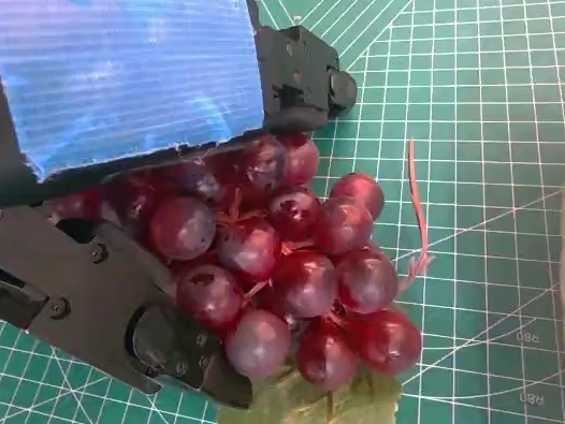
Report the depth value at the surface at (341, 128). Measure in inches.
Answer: 7.3 inches
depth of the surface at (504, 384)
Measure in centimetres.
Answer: 12.5 centimetres
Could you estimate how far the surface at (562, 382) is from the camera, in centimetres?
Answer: 12.3 centimetres
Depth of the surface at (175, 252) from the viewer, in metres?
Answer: 0.100 metres
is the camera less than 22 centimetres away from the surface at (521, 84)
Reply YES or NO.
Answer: YES
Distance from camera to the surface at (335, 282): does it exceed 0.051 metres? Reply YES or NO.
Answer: YES
